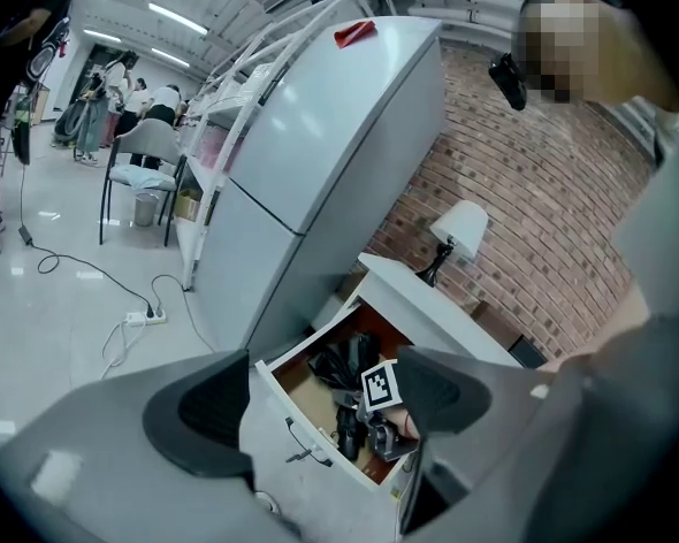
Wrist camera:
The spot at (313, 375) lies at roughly 37.5 centimetres from the camera.
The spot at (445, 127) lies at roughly 72.2 centimetres from the camera.
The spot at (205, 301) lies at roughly 72.5 centimetres from the camera.
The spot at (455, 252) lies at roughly 75.4 centimetres from the camera.
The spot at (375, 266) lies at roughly 34.6 centimetres from the camera.
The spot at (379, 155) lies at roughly 46.3 centimetres from the camera.
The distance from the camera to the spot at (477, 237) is 56.1 centimetres.
